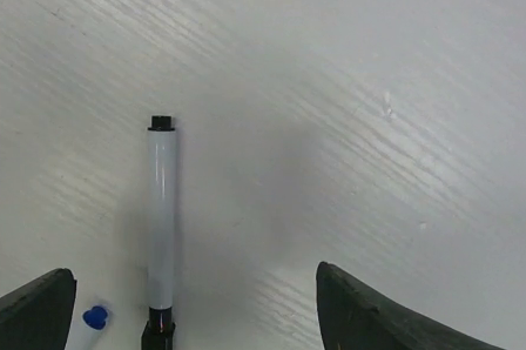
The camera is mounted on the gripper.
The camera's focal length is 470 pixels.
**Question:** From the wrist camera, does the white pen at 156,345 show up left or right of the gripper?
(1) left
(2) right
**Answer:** 1

